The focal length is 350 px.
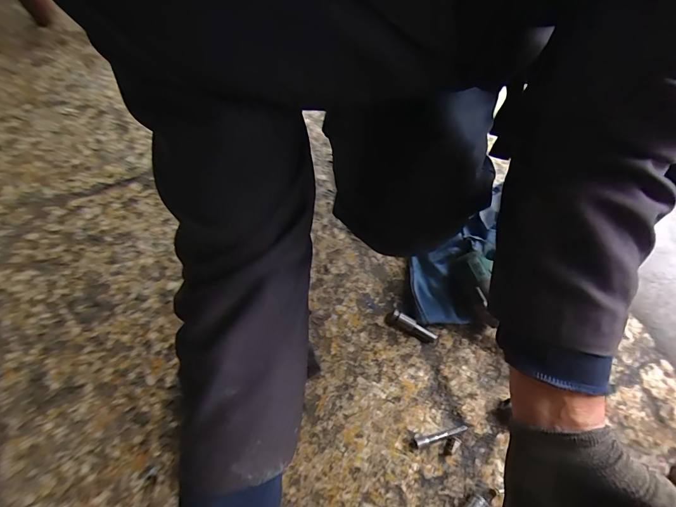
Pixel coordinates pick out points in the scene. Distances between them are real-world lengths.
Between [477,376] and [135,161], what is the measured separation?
0.739 metres

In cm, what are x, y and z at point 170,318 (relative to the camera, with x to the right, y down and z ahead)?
(-26.7, 10.3, 56.1)

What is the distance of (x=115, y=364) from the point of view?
53.6 cm

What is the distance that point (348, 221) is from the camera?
37.0 centimetres

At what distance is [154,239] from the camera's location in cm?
63.2

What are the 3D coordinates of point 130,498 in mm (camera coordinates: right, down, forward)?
(-277, 326, 469)

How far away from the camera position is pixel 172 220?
2.122 ft

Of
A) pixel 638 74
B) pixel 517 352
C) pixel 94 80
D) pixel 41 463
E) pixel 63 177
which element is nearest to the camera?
pixel 638 74

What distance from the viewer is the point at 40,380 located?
1.714 feet

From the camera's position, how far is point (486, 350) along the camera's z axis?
1.895ft

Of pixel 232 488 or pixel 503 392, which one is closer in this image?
pixel 232 488

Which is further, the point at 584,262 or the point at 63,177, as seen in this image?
the point at 63,177

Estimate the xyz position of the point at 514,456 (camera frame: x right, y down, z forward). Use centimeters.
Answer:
(14.1, 16.2, 28.2)

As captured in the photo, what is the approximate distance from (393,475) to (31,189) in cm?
81.0

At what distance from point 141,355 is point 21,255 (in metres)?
0.292

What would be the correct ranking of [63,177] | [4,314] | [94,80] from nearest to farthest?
[4,314], [63,177], [94,80]

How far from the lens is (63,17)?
34.61 inches

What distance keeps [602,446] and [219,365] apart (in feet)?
0.913

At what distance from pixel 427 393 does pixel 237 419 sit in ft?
1.235

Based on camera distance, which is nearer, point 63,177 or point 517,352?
point 517,352

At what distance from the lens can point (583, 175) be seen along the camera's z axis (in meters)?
0.242

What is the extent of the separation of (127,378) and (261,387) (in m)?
0.387

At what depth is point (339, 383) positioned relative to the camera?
0.546 meters
